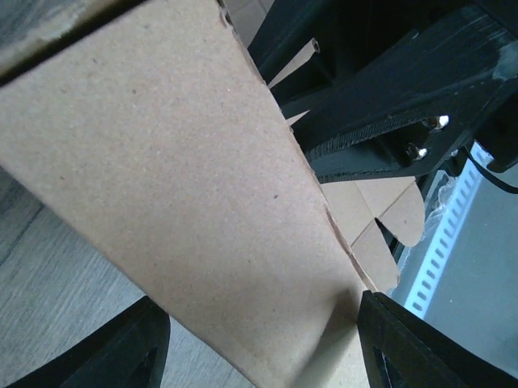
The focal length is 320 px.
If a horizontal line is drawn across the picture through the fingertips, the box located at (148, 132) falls above it.
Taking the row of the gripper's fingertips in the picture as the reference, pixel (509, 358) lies below it.
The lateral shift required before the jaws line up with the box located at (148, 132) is 2.3 centimetres left.
